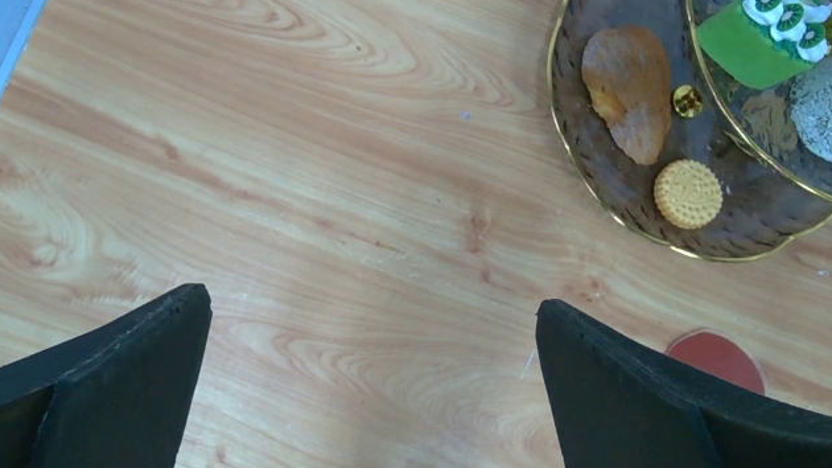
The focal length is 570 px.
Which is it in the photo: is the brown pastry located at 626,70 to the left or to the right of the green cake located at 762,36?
left

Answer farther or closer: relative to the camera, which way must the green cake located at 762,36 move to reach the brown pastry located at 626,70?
farther

